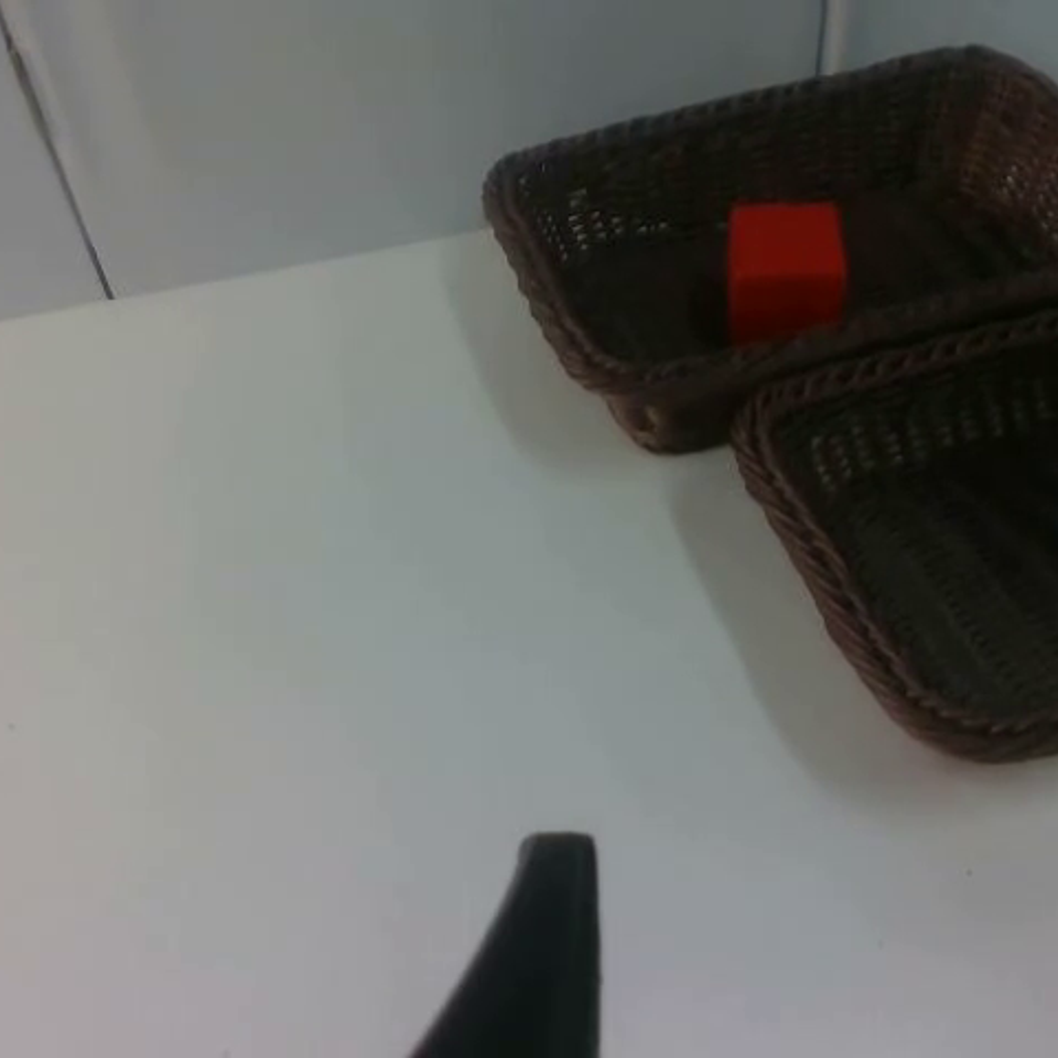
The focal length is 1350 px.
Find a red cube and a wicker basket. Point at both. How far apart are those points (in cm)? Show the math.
Red cube: at (785, 243), depth ≈ 61.1 cm
Wicker basket: at (990, 203), depth ≈ 70.2 cm
Difference in the image plane ≈ 12.8 cm
Depth difference = 70.2 − 61.1 = 9.1 cm
Distance = √(difference in the image plane² + depth difference²) = √(12.8² + 9.1²) = 15.7 cm
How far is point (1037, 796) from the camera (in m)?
0.495
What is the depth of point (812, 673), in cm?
53.8
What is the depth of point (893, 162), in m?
0.718
